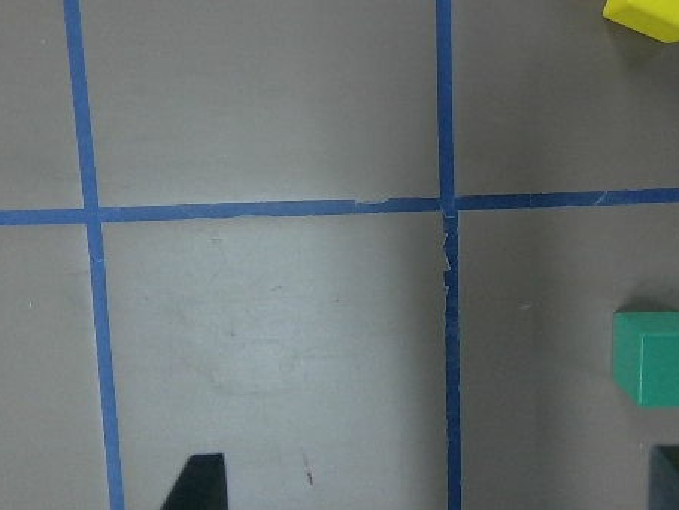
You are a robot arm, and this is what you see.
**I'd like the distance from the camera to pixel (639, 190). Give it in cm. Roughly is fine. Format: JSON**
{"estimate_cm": 46}

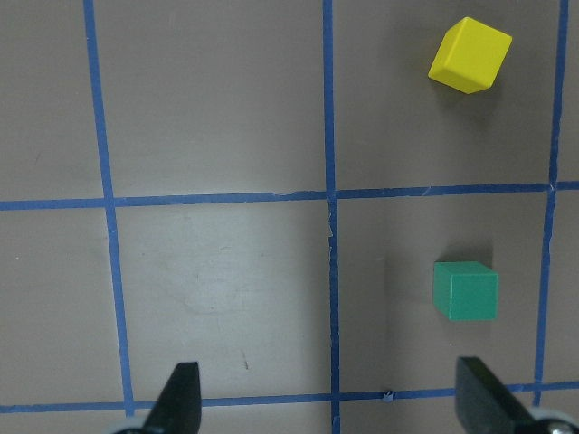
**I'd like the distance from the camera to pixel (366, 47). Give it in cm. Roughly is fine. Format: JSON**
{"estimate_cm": 43}

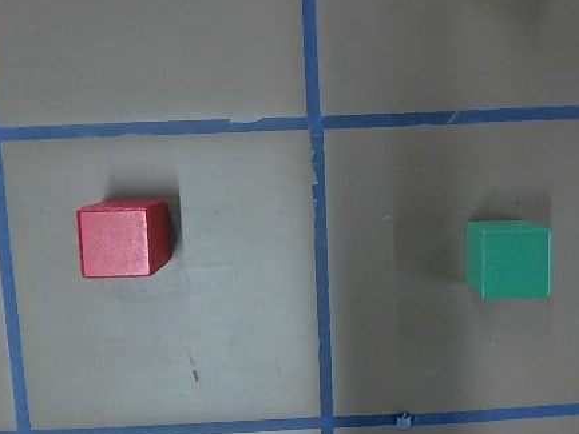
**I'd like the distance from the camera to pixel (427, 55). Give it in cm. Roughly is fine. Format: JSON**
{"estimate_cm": 46}

